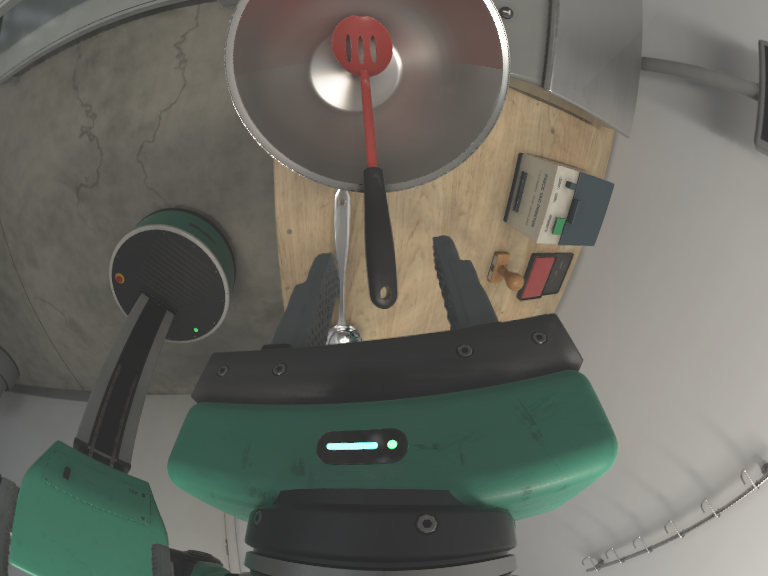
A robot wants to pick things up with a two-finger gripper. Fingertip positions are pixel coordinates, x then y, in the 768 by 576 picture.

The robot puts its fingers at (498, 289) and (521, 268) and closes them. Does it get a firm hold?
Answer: Yes

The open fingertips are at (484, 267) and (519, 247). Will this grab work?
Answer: No

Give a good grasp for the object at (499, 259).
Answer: [[492, 288], [524, 264]]

